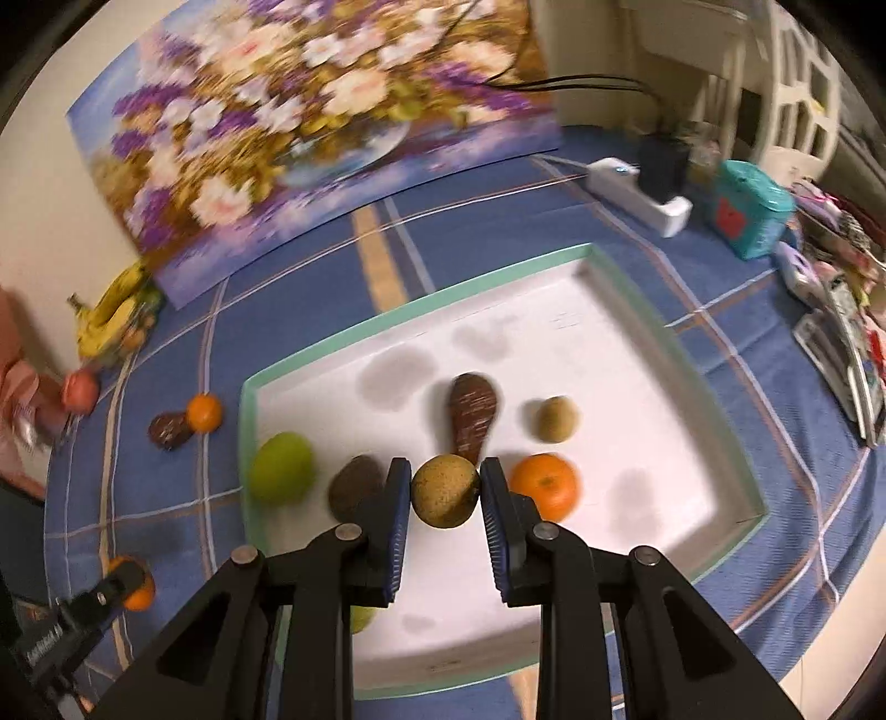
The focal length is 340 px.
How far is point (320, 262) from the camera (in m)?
0.320
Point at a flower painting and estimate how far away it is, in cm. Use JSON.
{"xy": [247, 123], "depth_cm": 24.7}
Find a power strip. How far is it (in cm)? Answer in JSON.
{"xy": [610, 176], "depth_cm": 27.3}
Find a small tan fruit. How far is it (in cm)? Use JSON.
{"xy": [447, 481], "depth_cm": 10.9}
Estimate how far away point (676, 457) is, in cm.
16.8
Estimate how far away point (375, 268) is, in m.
0.290
